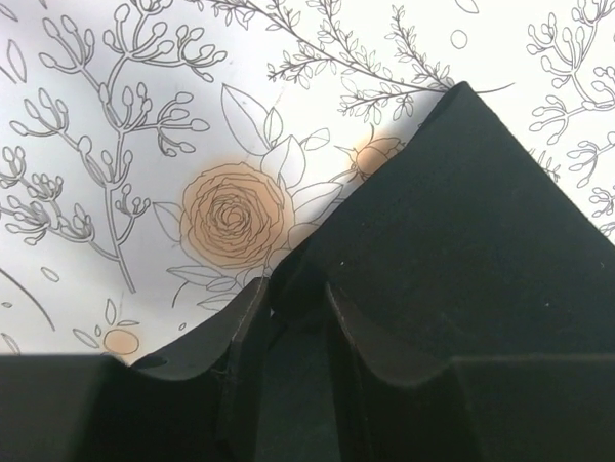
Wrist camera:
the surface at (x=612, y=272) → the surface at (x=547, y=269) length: 3 centimetres
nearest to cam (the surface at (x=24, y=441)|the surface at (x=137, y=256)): The surface at (x=24, y=441)
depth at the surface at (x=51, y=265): 14 centimetres
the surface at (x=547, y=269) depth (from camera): 17 centimetres
